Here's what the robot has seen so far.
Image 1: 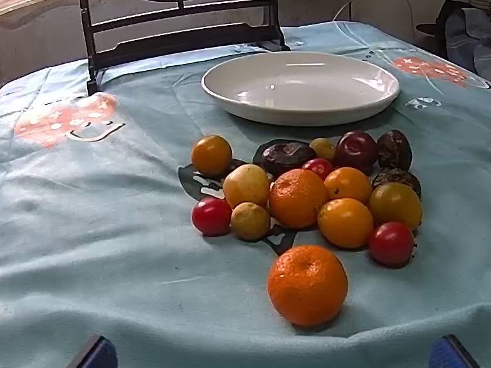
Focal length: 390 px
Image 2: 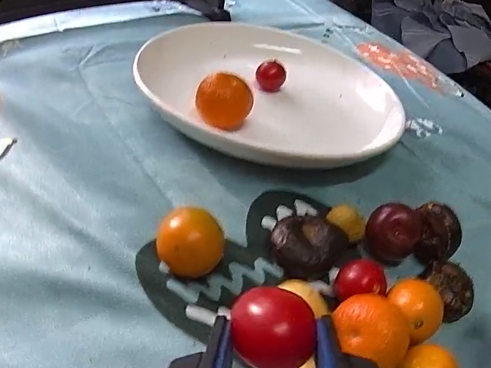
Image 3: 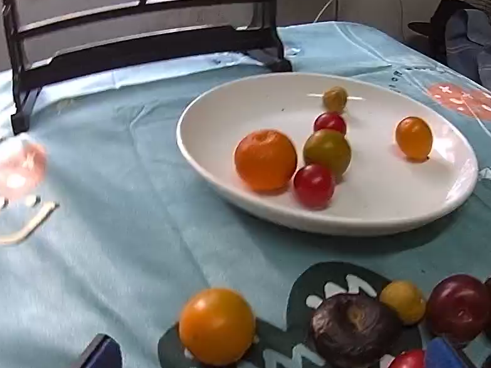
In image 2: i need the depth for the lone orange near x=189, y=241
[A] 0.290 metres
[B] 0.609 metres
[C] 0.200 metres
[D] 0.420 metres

[C] 0.200 metres

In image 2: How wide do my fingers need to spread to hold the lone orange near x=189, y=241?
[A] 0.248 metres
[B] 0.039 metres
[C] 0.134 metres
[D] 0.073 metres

[B] 0.039 metres

